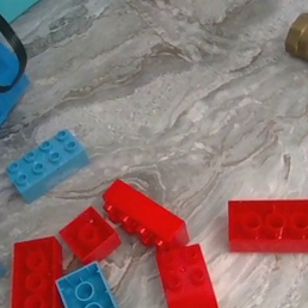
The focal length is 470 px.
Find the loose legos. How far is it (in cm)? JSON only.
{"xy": [278, 226], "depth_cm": 31.9}
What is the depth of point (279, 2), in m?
0.47
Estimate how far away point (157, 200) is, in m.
0.37
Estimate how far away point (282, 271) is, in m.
0.32
